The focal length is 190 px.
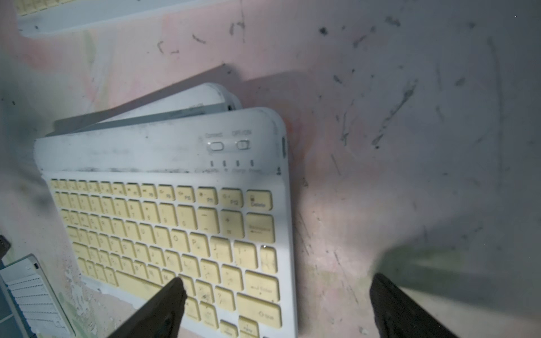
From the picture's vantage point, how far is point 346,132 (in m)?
0.090

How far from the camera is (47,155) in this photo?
0.582ft

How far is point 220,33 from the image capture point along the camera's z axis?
0.103 metres

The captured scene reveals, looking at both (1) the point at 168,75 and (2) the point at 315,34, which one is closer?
(2) the point at 315,34

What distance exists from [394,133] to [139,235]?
18.4 centimetres

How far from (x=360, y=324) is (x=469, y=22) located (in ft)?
0.454

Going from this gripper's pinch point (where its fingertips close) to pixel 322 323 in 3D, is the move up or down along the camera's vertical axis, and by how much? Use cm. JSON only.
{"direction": "down", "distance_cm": 3.7}

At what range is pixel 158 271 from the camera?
151mm

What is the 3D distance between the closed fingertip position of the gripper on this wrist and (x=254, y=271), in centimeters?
2.1

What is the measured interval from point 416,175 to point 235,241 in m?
0.096

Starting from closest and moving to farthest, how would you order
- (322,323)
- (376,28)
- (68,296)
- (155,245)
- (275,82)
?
(376,28) → (275,82) → (322,323) → (155,245) → (68,296)

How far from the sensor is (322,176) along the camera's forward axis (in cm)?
9.9

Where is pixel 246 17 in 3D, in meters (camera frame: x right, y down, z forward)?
(-0.013, -0.074, 0.096)

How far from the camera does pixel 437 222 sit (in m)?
0.084

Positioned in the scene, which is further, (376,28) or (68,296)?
(68,296)

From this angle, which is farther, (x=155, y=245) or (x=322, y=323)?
(x=155, y=245)

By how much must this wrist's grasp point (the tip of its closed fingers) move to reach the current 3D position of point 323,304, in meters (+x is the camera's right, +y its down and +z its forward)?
(0.030, 0.023, 0.022)

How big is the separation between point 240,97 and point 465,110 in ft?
0.326

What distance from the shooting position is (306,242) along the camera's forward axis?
0.112 m

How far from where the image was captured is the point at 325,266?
0.362 feet

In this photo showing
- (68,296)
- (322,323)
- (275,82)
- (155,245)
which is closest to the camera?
(275,82)

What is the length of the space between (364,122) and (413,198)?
0.039 m

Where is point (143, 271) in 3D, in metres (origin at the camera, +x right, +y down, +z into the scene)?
(-0.109, 0.076, 0.160)

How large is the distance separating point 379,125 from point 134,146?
0.145 m

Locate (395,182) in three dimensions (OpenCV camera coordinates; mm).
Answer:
(56, 3, 87)

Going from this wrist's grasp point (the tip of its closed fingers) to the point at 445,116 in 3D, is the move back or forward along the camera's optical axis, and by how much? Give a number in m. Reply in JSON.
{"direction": "back", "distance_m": 0.020}

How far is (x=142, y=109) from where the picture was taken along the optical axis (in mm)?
122
